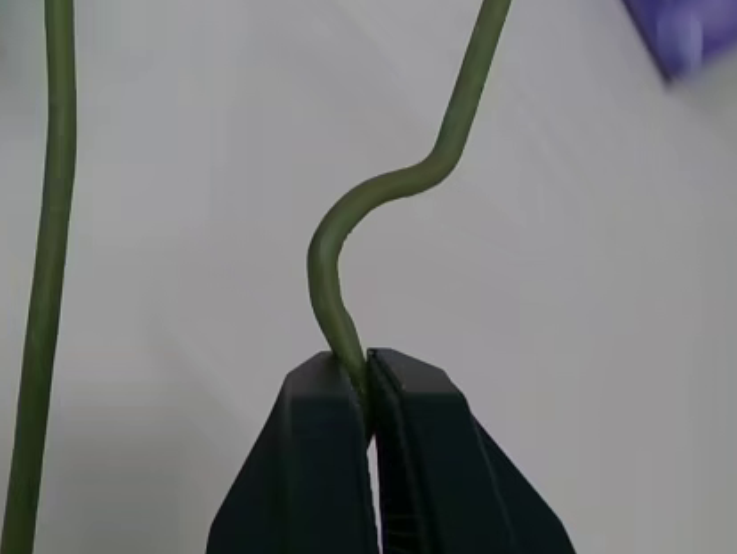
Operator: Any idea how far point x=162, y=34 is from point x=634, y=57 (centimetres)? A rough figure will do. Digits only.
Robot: 35
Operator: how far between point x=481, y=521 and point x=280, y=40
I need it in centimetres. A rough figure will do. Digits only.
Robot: 20
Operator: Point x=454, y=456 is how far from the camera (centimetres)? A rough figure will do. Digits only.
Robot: 7
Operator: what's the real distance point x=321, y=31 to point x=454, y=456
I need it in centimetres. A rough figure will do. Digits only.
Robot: 21
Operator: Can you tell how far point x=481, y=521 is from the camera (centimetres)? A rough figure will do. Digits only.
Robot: 7
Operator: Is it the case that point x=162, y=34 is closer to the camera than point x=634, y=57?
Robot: Yep
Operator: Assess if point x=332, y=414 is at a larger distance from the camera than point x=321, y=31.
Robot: Nope
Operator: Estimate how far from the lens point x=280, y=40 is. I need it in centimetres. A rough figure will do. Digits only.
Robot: 23
